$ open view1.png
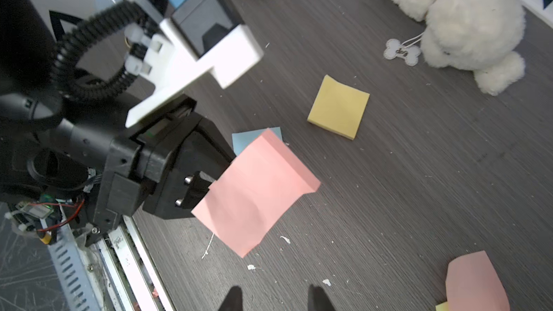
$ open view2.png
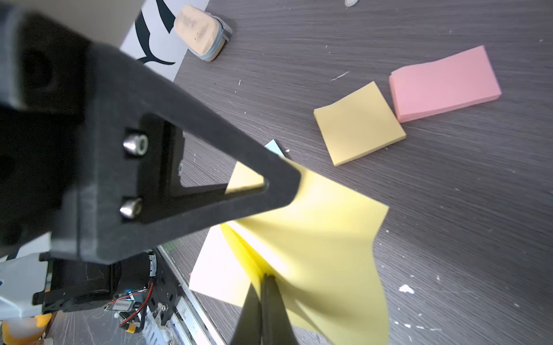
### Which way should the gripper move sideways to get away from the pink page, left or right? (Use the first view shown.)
left

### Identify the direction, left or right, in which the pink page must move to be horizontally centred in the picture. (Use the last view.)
left

